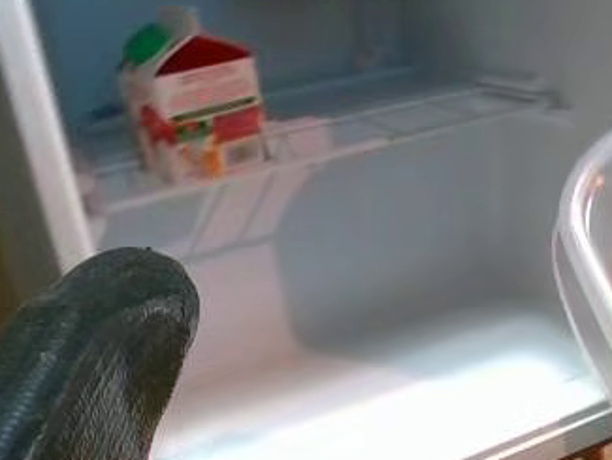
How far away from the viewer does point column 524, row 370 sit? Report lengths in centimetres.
54.7 cm

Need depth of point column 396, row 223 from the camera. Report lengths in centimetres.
61.6 cm

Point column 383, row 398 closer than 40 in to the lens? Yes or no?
yes

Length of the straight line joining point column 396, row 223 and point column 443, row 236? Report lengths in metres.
0.045 m

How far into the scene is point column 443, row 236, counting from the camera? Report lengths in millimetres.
630 mm

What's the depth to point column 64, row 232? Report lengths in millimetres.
355 mm

